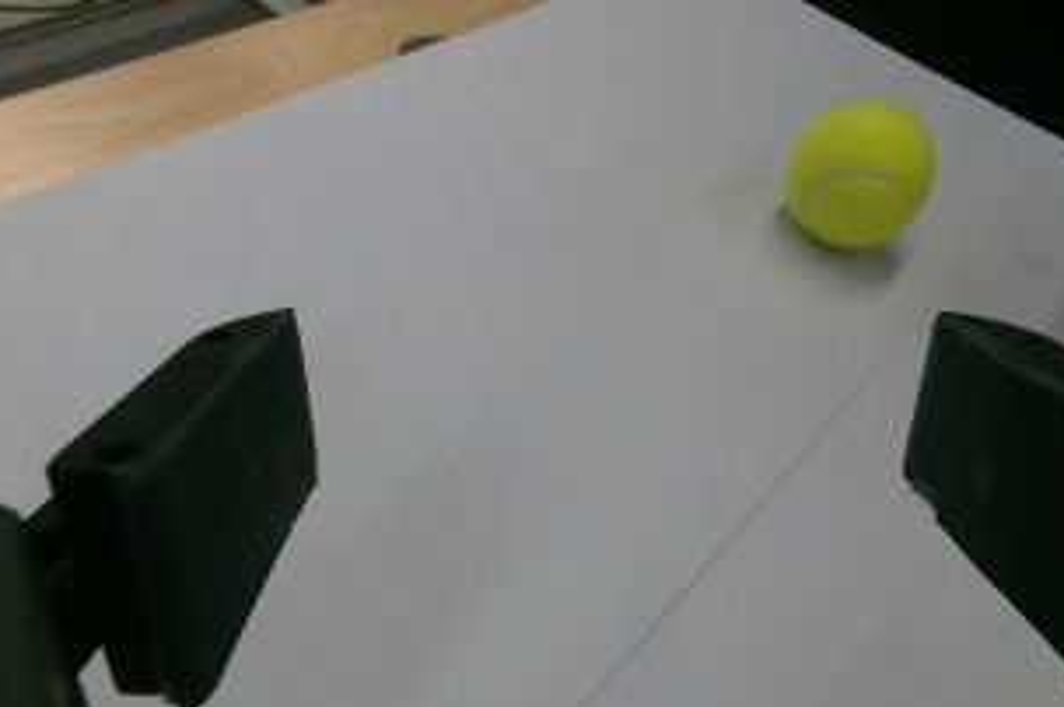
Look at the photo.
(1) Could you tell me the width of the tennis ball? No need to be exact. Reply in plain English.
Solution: The tennis ball: about 6 cm.
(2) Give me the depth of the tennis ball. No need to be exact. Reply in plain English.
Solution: The camera is 33 cm from the tennis ball.
